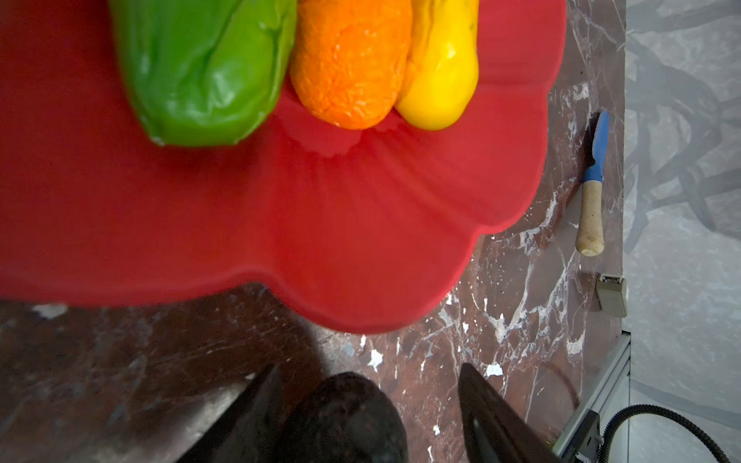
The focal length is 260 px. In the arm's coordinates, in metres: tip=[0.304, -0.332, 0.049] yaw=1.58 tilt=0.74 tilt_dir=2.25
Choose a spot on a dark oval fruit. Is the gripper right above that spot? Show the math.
Dark oval fruit: at (344, 417)
Spot straight below the gripper: (367, 380)
Error right in the picture: about -0.015 m
Error up in the picture: about -0.002 m
Picture right, in the arm's axes = (cos(yaw), sin(yaw)) = (cos(1.58), sin(1.58)) = (-0.009, 1.000)
Picture up, in the arm's axes = (-sin(yaw), cos(yaw)) = (-1.000, -0.009)
Move = error right * picture right + error up * picture up = -0.015 * (-0.009, 1.000) + (-0.002) * (-1.000, -0.009) = (0.002, -0.015) m
New position = tip + move = (0.304, -0.332) + (0.002, -0.015) = (0.306, -0.347) m
Distance to move = sqrt(0.002^2 + (-0.015)^2) = 0.015 m
Lined up (within 0.02 m)? 0.015 < 0.02, so yes
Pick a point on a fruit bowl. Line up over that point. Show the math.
Fruit bowl: at (361, 248)
Spot straight below the gripper: (367, 380)
Error right in the picture: about -0.001 m
Error up in the picture: about 0.044 m
Picture right, in the arm's axes = (cos(yaw), sin(yaw)) = (cos(1.58), sin(1.58)) = (-0.009, 1.000)
Picture up, in the arm's axes = (-sin(yaw), cos(yaw)) = (-1.000, -0.009)
Move = error right * picture right + error up * picture up = -0.001 * (-0.009, 1.000) + 0.044 * (-1.000, -0.009) = (-0.044, -0.001) m
New position = tip + move = (0.304, -0.332) + (-0.044, -0.001) = (0.260, -0.333) m
Distance to move = sqrt((-0.044)^2 + (-0.001)^2) = 0.044 m
Lined up before the move (within 0.02 m)? 0.044 >= 0.02, so no
